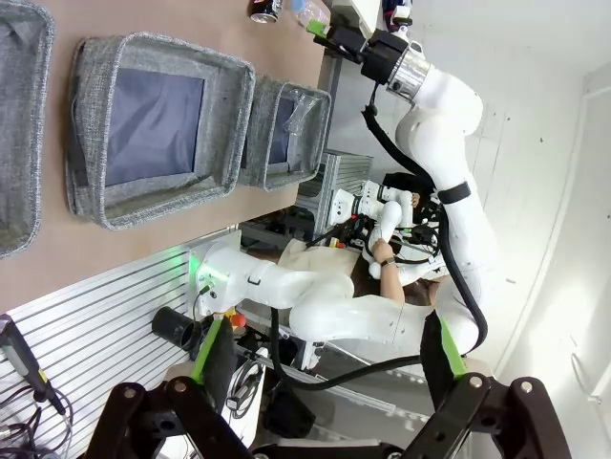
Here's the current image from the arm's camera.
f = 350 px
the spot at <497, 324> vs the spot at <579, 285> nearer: the spot at <579, 285>
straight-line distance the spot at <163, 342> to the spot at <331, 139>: 3.0 metres
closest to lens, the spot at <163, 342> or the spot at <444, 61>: the spot at <163, 342>
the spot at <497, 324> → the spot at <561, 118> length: 2.2 metres
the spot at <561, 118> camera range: 2.5 metres
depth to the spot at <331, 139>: 3.5 metres
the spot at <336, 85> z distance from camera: 3.3 metres
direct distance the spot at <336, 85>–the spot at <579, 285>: 2.9 metres
